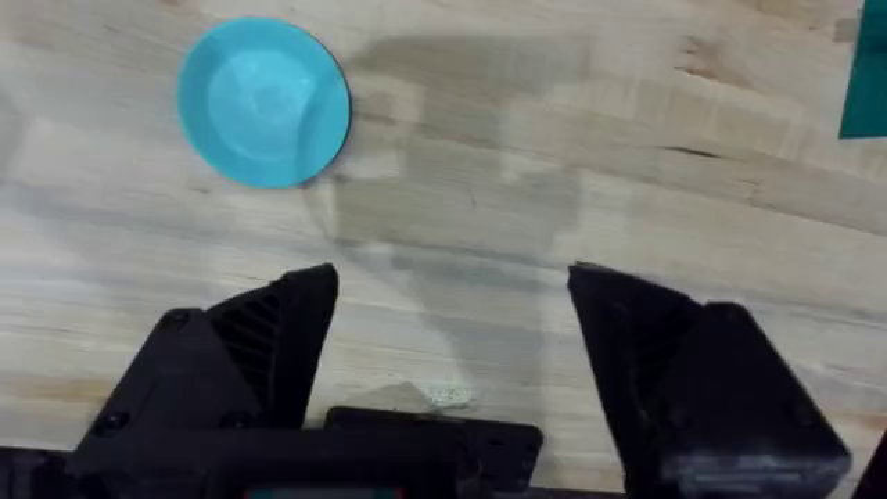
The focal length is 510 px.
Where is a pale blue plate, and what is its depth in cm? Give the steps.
Location: (264, 88)
Edge pixels: (178, 102), (349, 102)
Size in the image = 349 - 178 = 171 px
Actual size ≈ 11.6 cm
Distance = focal length · actual size / size in the image = 510 · 11.6 / 171 = 34.6 cm
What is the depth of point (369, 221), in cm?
39.7
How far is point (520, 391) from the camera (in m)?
0.465
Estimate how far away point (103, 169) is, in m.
0.357
